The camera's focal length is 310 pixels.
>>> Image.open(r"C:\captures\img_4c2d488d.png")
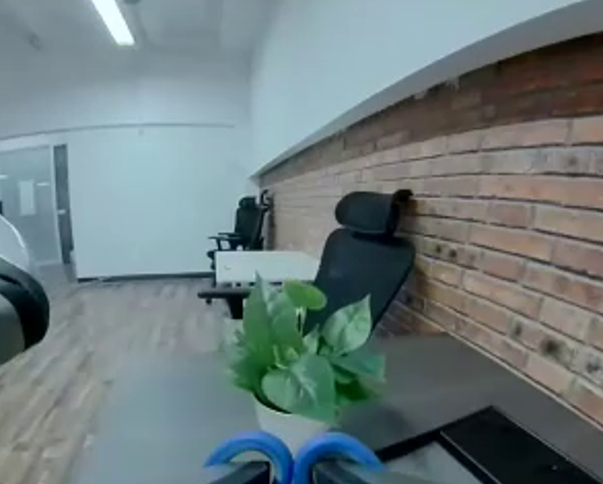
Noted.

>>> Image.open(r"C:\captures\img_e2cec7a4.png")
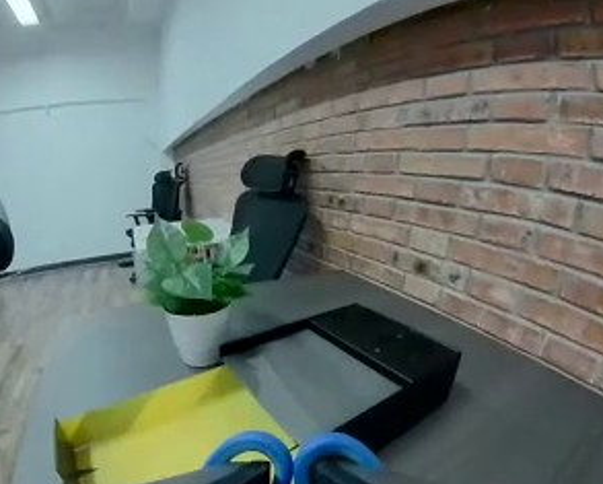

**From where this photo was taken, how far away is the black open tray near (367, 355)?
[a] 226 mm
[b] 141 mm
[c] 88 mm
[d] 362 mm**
d

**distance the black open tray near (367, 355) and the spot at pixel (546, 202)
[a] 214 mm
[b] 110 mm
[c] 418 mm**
c

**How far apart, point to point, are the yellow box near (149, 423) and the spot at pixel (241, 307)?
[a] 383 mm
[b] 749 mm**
a

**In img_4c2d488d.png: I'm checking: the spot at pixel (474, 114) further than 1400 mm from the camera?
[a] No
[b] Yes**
a

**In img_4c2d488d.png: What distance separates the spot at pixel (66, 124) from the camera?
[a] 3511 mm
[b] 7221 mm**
a

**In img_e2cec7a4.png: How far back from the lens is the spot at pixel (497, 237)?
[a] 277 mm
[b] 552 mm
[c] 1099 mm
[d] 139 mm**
b

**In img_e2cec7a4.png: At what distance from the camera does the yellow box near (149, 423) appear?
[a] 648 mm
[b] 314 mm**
b

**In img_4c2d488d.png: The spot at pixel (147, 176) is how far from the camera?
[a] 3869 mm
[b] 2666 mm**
a

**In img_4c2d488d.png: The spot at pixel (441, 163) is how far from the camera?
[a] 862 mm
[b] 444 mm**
a

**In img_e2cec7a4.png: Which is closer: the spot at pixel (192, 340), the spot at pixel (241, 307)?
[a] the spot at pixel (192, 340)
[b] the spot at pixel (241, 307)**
a

